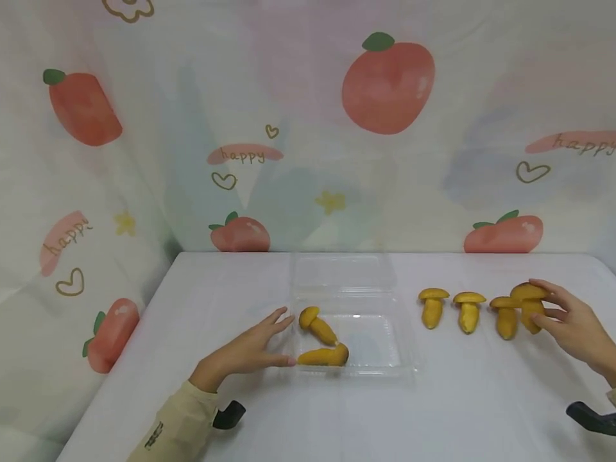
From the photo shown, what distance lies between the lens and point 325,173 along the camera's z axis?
2.098ft

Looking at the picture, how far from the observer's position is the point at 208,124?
0.58 meters

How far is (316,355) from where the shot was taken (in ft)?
1.74

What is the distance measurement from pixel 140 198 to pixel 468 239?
0.79 meters

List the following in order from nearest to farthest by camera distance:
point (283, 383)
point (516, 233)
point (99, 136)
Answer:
1. point (283, 383)
2. point (99, 136)
3. point (516, 233)

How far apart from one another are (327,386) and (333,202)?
0.40 m

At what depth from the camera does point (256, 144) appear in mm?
609

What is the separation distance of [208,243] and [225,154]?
28.6cm

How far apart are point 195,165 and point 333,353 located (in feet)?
1.64

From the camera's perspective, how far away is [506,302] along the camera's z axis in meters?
0.60

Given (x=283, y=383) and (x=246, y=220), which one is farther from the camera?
(x=246, y=220)

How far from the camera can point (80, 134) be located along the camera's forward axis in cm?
56.8

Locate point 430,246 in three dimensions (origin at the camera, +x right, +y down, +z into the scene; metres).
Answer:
(0.290, 0.042, 0.763)

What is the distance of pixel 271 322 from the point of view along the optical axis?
1.746 ft

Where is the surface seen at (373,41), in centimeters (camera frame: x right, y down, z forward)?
(9.5, -31.0, 46.5)

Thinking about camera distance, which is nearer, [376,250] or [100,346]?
[100,346]

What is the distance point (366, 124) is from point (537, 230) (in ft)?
1.55

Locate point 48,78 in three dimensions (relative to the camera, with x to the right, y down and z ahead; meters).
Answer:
(-0.456, -0.300, 0.512)

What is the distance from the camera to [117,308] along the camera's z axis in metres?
0.59

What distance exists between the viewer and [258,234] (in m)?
0.78

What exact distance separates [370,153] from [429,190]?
0.16m

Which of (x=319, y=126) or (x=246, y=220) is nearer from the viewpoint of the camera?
(x=319, y=126)

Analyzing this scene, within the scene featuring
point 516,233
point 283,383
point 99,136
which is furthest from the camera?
point 516,233
